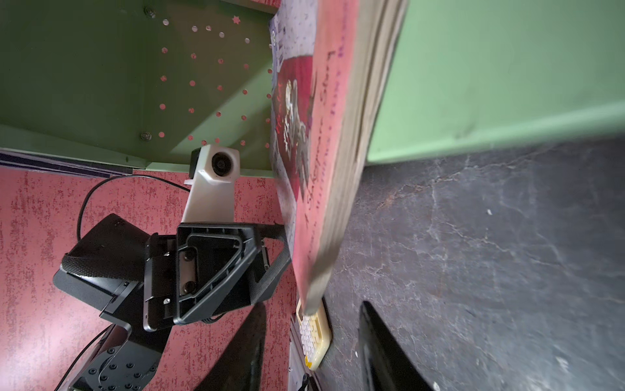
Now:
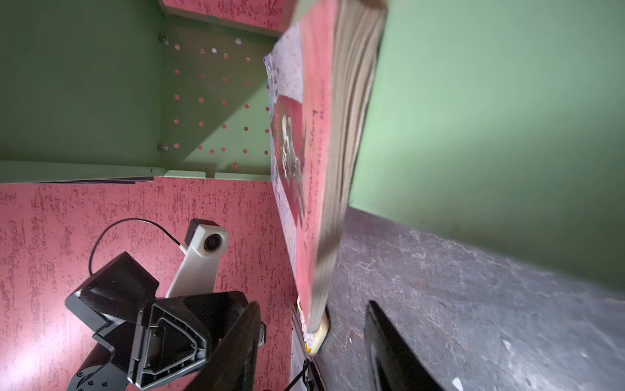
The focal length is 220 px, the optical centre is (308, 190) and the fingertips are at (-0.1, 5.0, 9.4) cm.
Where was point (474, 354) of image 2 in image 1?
[515, 373]
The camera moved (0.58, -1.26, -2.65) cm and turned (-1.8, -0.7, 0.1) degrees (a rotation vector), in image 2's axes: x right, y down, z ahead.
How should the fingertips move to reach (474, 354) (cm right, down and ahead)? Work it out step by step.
Same point in image 1: (515, 373)
Lens distortion: small
With the camera's turn undone = (515, 373) rotated by (1.8, 0.7, -0.1) degrees = (515, 363)
Shift in x = 515 - 474 = 41 px
Pixels from centre = 515 - 308 = 207 px
Depth = (focal length * move right - pixels from centre * move ahead) / shift = (220 * 0.58 - 207 * (-2.65)) / 41 = (127.6 - (-548.55)) / 41 = 676.15 / 41 = 16.5 cm
Right of the camera: about 12.5 cm
Down from the camera: about 11.6 cm
From the fingertips = (right, down, depth) - fingertips = (12.5, 11.6, 16.5) - (-0.1, 5.0, 9.4) = (12.6, 6.6, 7.1) cm
Between the fingers? no
